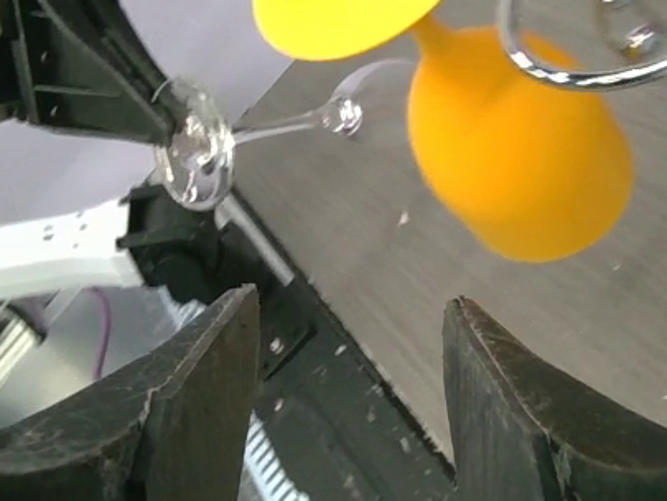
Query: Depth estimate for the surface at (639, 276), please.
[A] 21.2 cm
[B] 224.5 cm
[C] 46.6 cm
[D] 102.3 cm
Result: C
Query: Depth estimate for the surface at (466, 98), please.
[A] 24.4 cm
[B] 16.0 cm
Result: A
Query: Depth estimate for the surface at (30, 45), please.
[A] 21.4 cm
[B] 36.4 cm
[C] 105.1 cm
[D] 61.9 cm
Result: B
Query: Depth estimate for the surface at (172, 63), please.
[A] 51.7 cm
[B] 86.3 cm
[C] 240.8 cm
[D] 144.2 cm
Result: B
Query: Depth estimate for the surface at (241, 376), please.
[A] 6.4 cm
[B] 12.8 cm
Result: B
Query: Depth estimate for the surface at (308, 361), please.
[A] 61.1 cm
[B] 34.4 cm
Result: A
